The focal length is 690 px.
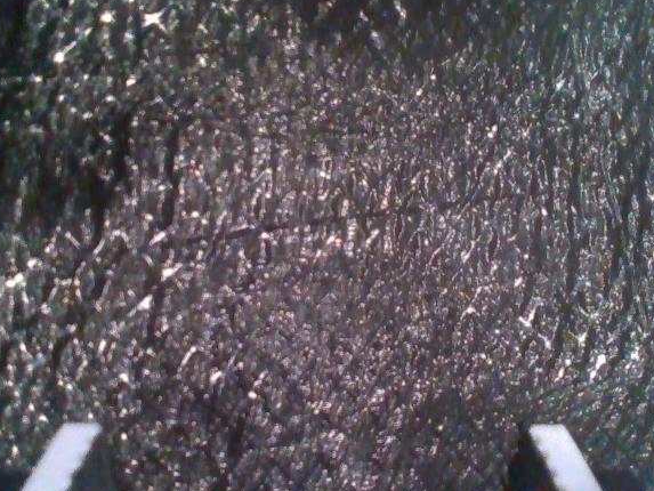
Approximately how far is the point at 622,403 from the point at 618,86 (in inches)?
4.40

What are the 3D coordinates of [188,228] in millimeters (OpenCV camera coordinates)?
(-37, -4, 185)

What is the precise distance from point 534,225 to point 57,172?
0.466 feet

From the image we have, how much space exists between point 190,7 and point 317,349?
0.103 metres

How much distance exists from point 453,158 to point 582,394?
83 mm

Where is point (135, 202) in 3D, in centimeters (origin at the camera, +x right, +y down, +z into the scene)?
(-5.0, -1.1, 18.2)

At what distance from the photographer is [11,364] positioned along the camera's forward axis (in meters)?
0.163

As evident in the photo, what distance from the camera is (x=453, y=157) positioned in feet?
0.719

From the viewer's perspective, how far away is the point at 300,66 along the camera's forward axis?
0.208m

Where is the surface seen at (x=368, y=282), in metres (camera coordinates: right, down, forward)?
(0.012, 0.011, 0.199)

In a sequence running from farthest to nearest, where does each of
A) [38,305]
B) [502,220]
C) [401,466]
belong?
[502,220], [401,466], [38,305]

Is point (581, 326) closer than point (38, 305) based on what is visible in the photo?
No

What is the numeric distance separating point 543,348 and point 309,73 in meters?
0.110

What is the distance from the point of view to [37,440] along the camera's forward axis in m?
0.161

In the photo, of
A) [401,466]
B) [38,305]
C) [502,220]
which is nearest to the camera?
[38,305]

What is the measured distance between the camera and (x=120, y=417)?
16.8cm

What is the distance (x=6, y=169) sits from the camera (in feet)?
0.564

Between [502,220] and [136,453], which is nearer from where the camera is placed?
[136,453]

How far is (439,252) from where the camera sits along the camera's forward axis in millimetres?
209

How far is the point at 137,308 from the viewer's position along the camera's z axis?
0.175 metres

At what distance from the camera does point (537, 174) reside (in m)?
0.228

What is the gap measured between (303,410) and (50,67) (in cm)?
11.0
